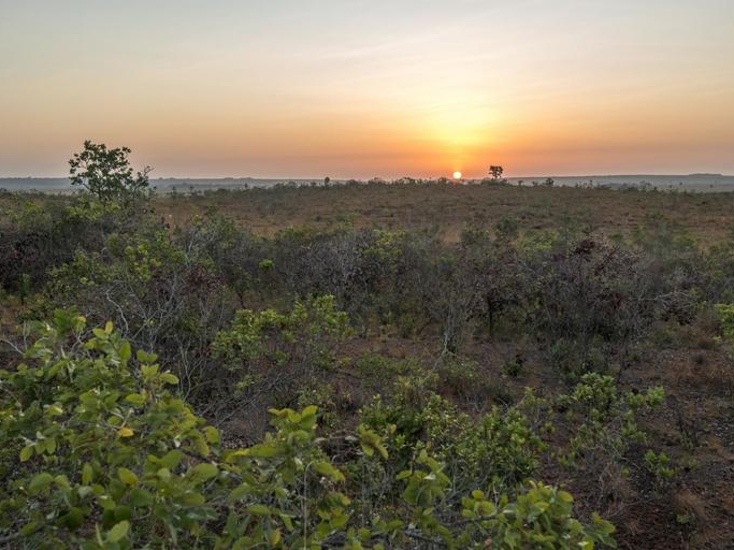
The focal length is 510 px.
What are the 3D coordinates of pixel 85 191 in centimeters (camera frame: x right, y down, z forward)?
(-700, -207, 1257)

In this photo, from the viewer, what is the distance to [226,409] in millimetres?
5310

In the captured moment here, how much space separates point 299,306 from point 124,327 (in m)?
1.86

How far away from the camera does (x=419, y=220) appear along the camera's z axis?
84.8 feet

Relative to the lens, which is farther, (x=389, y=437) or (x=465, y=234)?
(x=465, y=234)

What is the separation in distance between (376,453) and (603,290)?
4.94 m

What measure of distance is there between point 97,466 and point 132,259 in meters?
5.02

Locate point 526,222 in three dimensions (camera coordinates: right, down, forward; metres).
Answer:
(7.65, -2.51, 24.50)

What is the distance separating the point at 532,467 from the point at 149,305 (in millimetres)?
4480

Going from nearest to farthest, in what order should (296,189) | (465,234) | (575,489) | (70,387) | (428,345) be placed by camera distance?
(70,387) < (575,489) < (428,345) < (465,234) < (296,189)

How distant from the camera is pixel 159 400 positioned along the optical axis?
167 centimetres

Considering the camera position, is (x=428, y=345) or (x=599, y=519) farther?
(x=428, y=345)

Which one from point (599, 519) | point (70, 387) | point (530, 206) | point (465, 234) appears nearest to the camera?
point (599, 519)

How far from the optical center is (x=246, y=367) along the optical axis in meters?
5.85

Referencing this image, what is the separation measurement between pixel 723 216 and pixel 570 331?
985 inches

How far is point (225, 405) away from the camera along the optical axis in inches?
200

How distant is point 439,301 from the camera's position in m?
8.47

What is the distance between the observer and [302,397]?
15.3ft

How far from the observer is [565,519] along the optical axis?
158cm

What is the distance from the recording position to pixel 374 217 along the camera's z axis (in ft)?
87.6

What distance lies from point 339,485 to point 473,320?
17.1 feet

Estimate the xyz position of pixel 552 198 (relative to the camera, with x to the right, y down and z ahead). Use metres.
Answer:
(12.10, -5.00, 33.18)
